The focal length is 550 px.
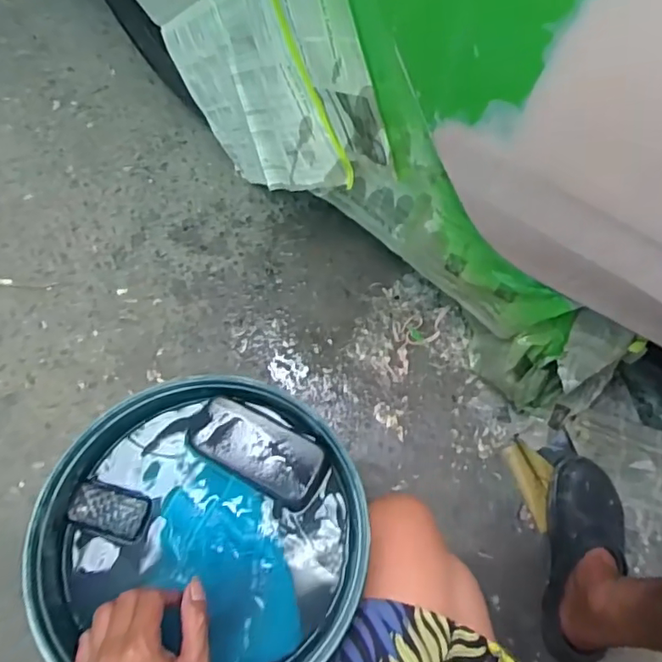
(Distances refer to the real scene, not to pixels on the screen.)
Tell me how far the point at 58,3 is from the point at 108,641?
1.186m

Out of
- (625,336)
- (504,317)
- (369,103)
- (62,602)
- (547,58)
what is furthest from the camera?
(504,317)

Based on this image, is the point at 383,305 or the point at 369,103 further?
the point at 383,305

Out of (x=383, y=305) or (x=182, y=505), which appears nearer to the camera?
(x=182, y=505)

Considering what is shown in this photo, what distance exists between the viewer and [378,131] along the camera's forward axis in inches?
24.89

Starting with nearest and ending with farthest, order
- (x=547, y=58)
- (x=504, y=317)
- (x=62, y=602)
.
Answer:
(x=547, y=58) < (x=62, y=602) < (x=504, y=317)

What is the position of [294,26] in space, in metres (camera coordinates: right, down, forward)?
(-0.043, -0.355, 0.642)

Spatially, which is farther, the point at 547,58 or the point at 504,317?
the point at 504,317

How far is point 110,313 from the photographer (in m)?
0.923

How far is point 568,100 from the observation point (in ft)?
1.382

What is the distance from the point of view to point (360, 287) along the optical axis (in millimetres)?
968

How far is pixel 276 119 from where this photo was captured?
780 mm

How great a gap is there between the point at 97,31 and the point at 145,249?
1.705 ft

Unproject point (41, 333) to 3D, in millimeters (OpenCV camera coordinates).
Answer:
(-469, 5, 891)

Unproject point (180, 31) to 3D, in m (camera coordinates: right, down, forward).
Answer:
(-0.240, -0.476, 0.876)

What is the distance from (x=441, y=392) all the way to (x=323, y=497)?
36.3 cm

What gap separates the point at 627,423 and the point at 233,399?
0.692 metres

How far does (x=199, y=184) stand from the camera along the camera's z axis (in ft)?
3.360

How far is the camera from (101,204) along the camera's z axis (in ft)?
3.260

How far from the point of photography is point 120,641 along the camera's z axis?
1.426 ft

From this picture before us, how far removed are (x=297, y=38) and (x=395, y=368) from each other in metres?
0.507

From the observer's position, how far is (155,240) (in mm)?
974

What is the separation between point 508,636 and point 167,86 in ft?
3.651
